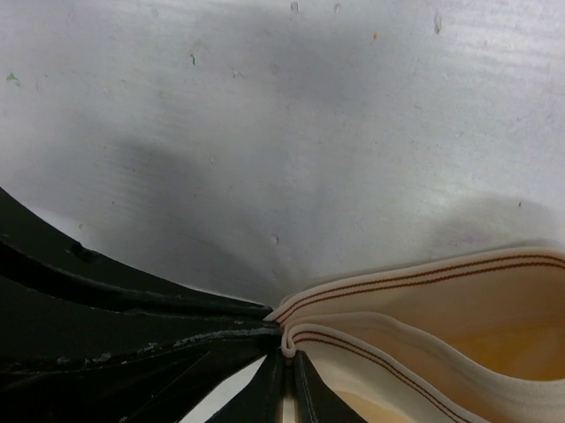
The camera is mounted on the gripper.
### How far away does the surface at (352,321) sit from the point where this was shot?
123 millimetres.

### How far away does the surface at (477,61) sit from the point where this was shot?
90 millimetres.

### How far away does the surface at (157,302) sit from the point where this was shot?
89 millimetres.

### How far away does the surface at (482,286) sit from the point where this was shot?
112 millimetres.

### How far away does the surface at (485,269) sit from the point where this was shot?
110 millimetres.

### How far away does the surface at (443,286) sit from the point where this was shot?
116 millimetres.

